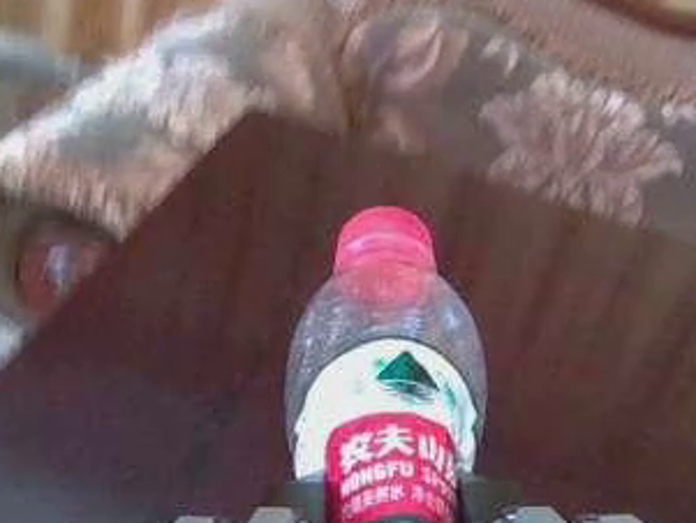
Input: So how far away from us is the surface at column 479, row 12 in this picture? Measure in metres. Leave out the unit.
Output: 1.42
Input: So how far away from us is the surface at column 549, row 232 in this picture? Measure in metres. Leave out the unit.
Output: 0.48
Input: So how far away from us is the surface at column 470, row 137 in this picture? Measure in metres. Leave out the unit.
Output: 1.39
